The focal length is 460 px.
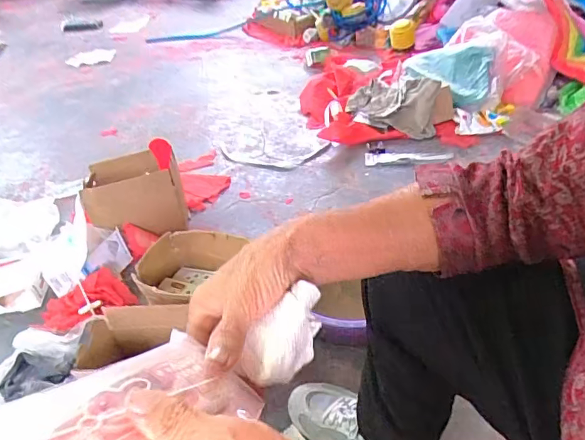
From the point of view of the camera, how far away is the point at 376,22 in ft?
6.944

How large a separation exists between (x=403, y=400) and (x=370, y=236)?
267 millimetres

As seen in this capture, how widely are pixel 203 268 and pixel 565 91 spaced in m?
1.252

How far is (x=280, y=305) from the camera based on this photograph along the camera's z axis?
0.321m

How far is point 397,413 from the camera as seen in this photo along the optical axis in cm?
54.4

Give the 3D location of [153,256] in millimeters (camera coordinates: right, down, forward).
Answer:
(-258, 68, 859)

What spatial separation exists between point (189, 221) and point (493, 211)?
2.933ft

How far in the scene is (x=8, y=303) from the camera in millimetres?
964

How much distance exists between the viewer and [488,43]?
1.581m

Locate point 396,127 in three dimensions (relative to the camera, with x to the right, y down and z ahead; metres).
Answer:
(0.312, -0.277, 1.393)

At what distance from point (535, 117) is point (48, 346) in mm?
1413

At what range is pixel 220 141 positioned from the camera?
141.7cm

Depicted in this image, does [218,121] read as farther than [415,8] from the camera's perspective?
No

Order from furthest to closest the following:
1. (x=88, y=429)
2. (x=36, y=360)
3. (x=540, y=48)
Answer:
(x=540, y=48) → (x=36, y=360) → (x=88, y=429)

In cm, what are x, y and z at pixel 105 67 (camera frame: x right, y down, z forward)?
(-80.6, -65.7, 199.9)

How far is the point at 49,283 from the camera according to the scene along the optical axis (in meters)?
0.941

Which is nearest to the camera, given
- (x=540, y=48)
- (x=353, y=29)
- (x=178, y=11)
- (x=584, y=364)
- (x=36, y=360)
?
(x=584, y=364)

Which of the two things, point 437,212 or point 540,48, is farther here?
point 540,48

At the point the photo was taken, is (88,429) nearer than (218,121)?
Yes

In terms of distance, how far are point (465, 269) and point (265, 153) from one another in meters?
1.063

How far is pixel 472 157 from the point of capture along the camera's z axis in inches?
52.56

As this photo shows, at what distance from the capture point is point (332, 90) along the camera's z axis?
1557mm

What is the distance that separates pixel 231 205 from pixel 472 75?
2.963 feet
